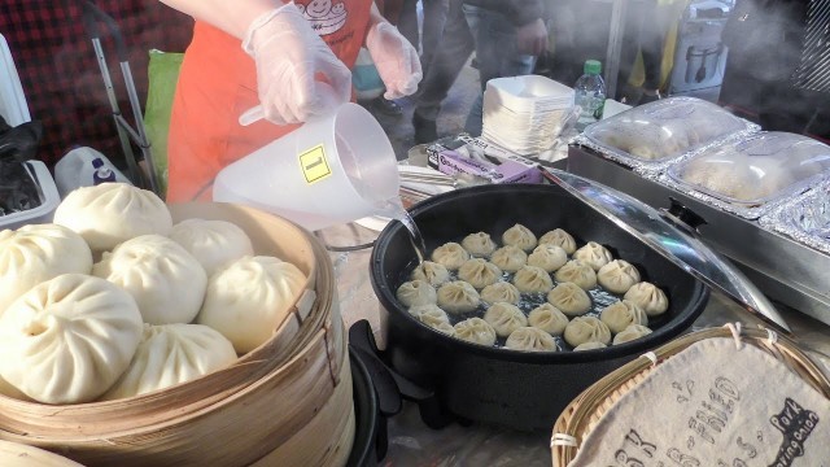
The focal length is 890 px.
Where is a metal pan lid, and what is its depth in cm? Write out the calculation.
Pixel: (669, 243)
Endpoints: (542, 167), (789, 328)
Size in pixels = sqrt((789 - 542)^2 + (328 - 167)^2) = 295 px
Actual size ≈ 37.2 cm
Depth = focal length * actual size / size in pixels = 890 * 37.2 / 295 = 112.2 cm
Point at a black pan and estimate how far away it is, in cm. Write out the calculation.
Pixel: (512, 369)
Endpoints: (388, 314), (707, 299)
Size in pixels = sqrt((707 - 388)^2 + (314 - 299)^2) = 319 px
Actual size ≈ 36.6 cm
Depth = focal length * actual size / size in pixels = 890 * 36.6 / 319 = 102.1 cm
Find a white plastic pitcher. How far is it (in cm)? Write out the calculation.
Pixel: (318, 171)
Endpoints: (213, 192), (394, 156)
Size in pixels = sqrt((394 - 213)^2 + (192 - 156)^2) = 185 px
Actual size ≈ 23.3 cm
Depth = focal length * actual size / size in pixels = 890 * 23.3 / 185 = 112.1 cm
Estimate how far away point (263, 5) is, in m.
1.163
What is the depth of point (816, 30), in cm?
167.3
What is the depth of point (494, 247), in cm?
139.1
